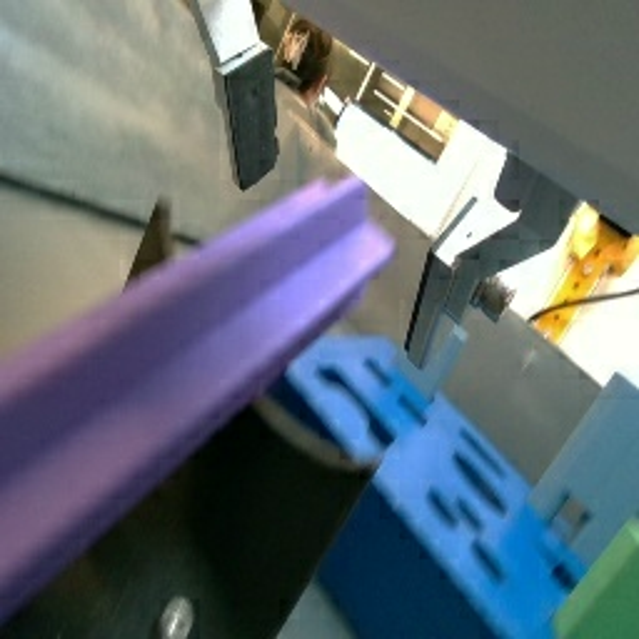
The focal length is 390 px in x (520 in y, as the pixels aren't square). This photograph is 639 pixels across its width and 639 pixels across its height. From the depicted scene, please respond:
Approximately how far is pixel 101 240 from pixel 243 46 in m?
0.203

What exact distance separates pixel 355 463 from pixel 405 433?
0.126 m

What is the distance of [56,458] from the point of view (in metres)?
0.089

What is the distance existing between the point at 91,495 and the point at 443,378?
11.37 inches

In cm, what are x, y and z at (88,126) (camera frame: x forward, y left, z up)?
(30.6, 17.8, 11.5)

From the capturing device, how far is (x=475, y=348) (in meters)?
0.510

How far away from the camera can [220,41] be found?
12.7 cm

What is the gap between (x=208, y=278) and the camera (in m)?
0.109

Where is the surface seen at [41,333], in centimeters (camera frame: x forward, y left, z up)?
(18.5, 13.0, -0.5)

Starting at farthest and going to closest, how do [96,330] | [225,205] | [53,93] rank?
[225,205] → [53,93] → [96,330]

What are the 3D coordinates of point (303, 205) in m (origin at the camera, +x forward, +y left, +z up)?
(0.136, 0.003, 0.030)

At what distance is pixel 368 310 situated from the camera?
56.7 cm

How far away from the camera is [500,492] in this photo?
27.6 centimetres

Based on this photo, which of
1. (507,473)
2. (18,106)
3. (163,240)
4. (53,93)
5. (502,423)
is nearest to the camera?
(163,240)

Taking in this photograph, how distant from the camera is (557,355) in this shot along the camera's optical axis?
1.565 ft

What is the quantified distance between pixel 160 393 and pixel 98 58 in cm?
31.6

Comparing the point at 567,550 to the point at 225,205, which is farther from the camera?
the point at 225,205

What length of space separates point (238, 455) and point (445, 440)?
191 mm

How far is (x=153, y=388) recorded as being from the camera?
102 millimetres

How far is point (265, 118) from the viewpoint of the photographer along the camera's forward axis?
0.489ft

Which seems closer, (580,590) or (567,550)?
(580,590)

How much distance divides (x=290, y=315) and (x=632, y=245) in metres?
0.561

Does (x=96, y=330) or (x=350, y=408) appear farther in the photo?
(x=350, y=408)
